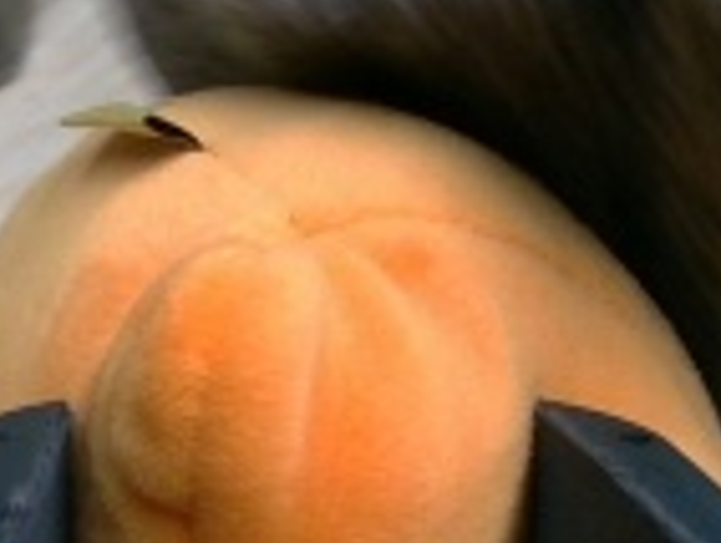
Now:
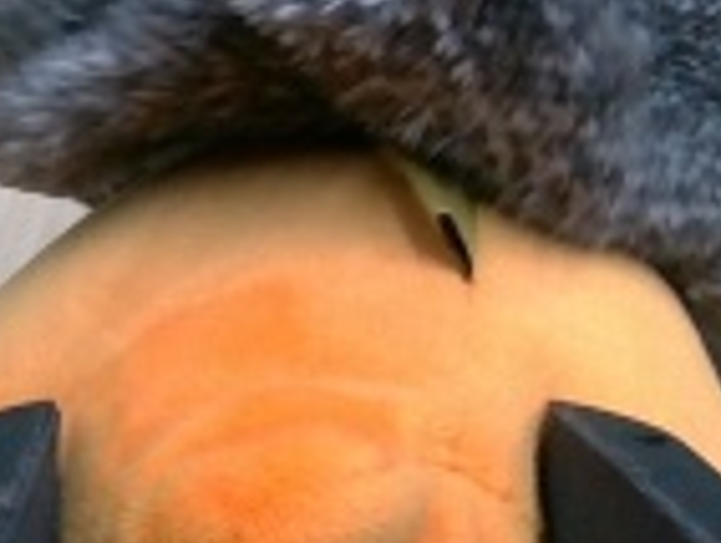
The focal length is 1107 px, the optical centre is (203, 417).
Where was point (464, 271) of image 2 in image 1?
moved
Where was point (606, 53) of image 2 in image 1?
moved
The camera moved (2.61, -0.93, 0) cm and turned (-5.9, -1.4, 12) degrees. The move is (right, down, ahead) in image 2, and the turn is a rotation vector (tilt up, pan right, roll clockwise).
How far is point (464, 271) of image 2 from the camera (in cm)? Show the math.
Match in image 1: it moved, so can't triangulate
Depth by eye ≈ 12.0 cm
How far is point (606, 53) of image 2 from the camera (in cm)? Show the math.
Match in image 1: it moved, so can't triangulate
Depth by eye ≈ 11.6 cm
